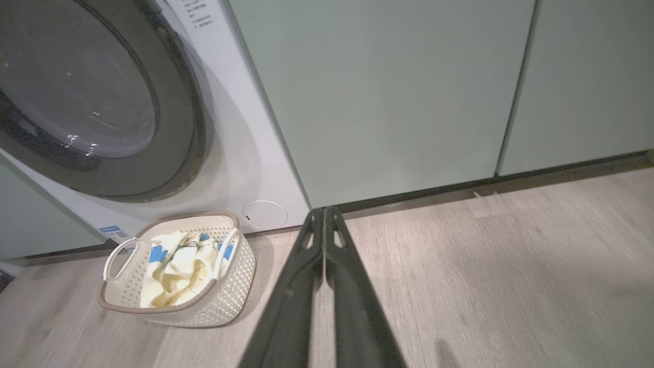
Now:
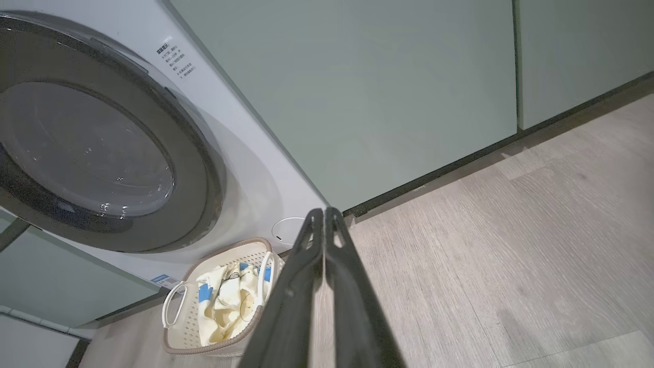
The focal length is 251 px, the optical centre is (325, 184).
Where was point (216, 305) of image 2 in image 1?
[167, 270]
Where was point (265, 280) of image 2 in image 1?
[225, 257]
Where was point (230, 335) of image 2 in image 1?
[173, 302]
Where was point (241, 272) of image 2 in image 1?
[200, 242]
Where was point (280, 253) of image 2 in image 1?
[246, 233]
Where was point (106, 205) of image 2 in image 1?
[73, 137]
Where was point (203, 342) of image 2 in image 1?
[143, 304]
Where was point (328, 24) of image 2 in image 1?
[358, 24]
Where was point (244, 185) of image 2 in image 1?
[228, 156]
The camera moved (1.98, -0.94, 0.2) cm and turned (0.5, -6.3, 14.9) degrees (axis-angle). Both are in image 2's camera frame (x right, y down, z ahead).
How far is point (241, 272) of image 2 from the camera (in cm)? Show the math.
Same point in image 1: (200, 242)
Lens distortion: small
With the camera's turn undone = (200, 242) rotated by (-0.5, 6.3, -14.9) degrees = (250, 267)
Parallax in x = 250 - 241 = 9 px, too small to triangulate
Depth by eye ~ 59.2 cm
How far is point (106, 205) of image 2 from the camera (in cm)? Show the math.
Same point in image 1: (73, 137)
Lens distortion: too large to triangulate
Depth by eye ~ 53.5 cm
